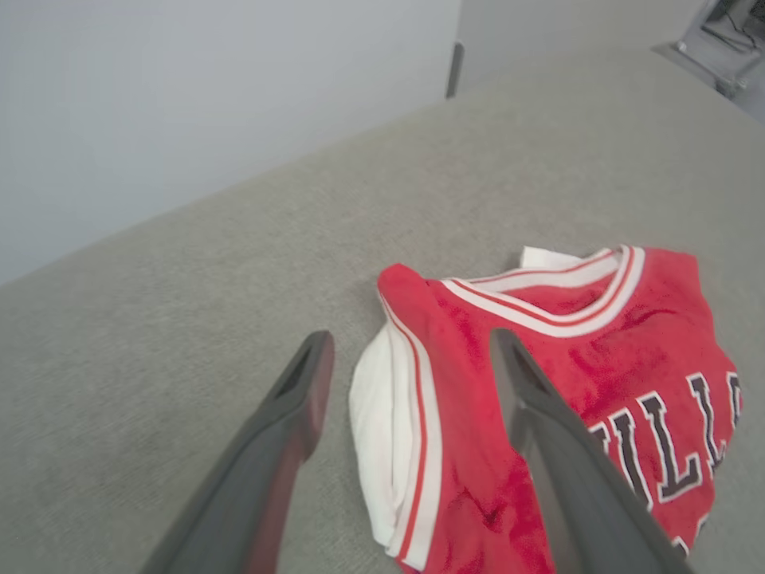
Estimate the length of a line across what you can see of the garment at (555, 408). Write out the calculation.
Real size ≈ 22.3 cm
Endpoints: (353, 432), (739, 387)
Size in the image = √((739 − 353)² + (432 − 387)²) = 389 px
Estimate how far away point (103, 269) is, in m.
0.275
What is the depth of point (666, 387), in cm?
20.9
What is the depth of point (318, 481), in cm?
21.4
